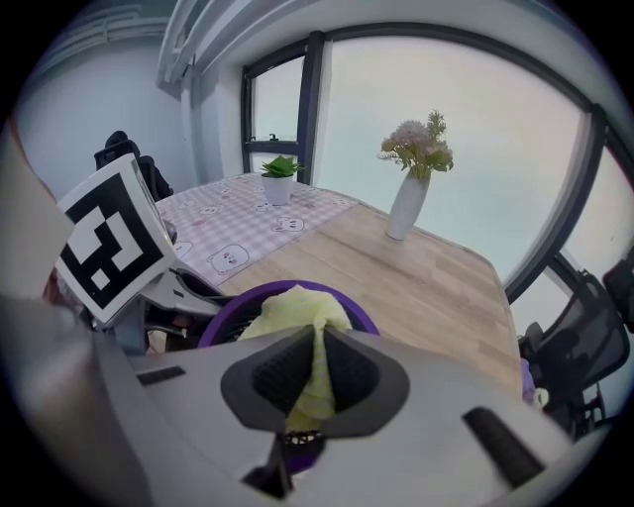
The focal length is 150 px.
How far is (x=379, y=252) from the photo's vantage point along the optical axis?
34.7 cm

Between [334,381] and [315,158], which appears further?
[315,158]

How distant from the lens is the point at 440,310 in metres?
0.229

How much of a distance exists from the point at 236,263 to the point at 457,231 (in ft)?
3.518

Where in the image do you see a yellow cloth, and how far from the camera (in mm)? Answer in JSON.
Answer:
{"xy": [295, 313], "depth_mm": 118}

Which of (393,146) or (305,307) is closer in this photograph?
(305,307)

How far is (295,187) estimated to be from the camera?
0.668 m

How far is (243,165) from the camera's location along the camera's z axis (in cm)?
149.8

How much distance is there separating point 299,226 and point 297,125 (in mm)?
996

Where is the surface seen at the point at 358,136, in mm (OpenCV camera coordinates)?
(248, -763, 811)

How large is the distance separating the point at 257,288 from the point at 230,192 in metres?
0.626

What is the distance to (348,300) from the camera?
0.462 ft

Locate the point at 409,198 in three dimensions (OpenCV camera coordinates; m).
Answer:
(0.217, -0.133, 0.319)

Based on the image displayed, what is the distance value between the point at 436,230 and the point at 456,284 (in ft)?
2.190

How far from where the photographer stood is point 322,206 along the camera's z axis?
518mm

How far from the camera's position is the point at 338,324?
0.110 meters

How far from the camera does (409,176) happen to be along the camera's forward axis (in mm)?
308

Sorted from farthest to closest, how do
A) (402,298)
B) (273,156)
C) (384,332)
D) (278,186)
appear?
(273,156), (278,186), (402,298), (384,332)
